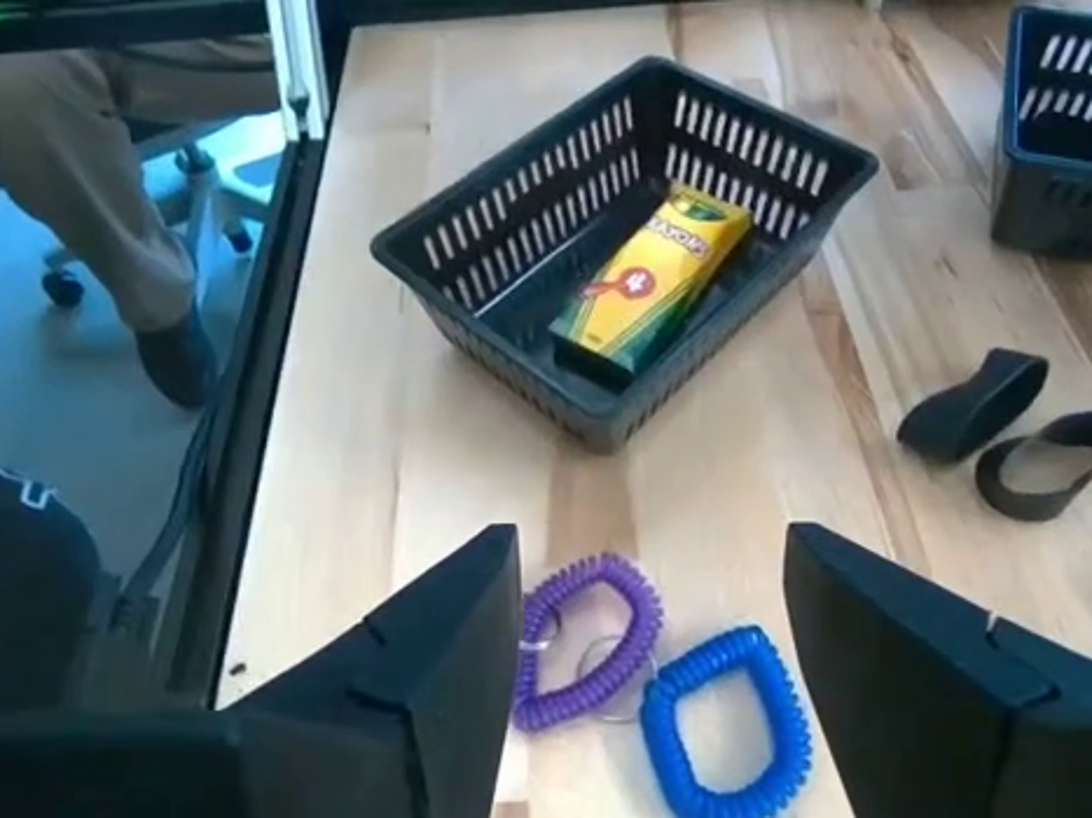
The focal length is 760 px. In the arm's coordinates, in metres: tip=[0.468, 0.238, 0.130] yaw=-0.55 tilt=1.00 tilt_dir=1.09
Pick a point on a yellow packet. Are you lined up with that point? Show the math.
Yellow packet: at (648, 279)
Where the gripper would land, going straight down: (681, 753)
Error right in the image ≈ -0.003 m
Error up in the image ≈ 0.171 m
Image right, in the arm's axes = (cos(yaw), sin(yaw)) = (cos(-0.55), sin(-0.55)) = (0.853, -0.523)
Image up, in the arm's axes = (-sin(yaw), cos(yaw)) = (0.523, 0.853)
Move = error right · image right + error up · image up = -0.003 · (0.853, -0.523) + 0.171 · (0.523, 0.853) = (0.087, 0.147) m
Target = tip + move = (0.468, 0.238) + (0.087, 0.147) = (0.555, 0.385) m
Length of the move = √(0.087² + 0.147²) = 0.171 m
Lined up (within 0.02 m)? 0.171 ≥ 0.02, so no
